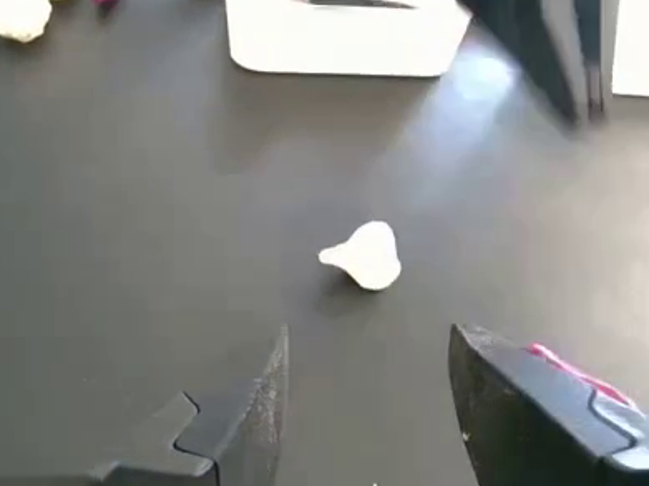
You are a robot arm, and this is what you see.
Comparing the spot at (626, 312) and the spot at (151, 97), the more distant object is the spot at (151, 97).
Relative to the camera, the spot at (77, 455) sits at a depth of 8.3 in.
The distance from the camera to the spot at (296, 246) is 12.0 in.
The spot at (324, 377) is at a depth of 9.8 in.
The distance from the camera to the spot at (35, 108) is 14.1 in.
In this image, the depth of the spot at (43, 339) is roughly 9.6 in.
